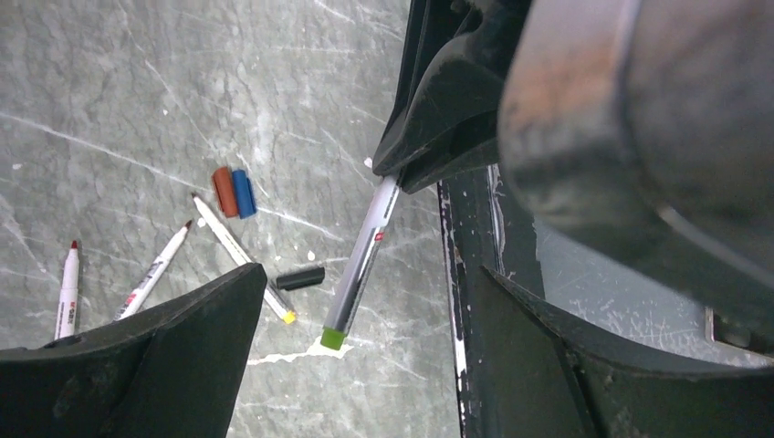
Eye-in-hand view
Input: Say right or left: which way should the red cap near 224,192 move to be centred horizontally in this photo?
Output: Right.
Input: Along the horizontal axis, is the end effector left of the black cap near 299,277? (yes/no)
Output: No.
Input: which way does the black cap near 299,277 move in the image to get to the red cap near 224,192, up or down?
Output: Up.
